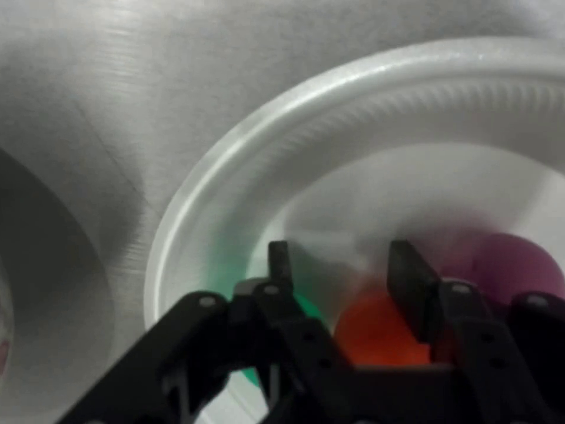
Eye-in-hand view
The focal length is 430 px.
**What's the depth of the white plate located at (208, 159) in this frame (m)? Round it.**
It's 0.15 m away.

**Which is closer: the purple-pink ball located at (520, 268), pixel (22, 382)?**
Looks like the purple-pink ball located at (520, 268).

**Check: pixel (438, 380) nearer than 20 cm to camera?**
Yes.

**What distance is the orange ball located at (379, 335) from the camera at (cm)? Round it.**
It's roughly 17 cm from the lens.

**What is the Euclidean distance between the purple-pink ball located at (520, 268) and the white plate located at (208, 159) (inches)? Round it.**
That's roughly 5 in.

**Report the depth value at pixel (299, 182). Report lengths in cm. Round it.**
It's 17 cm away.

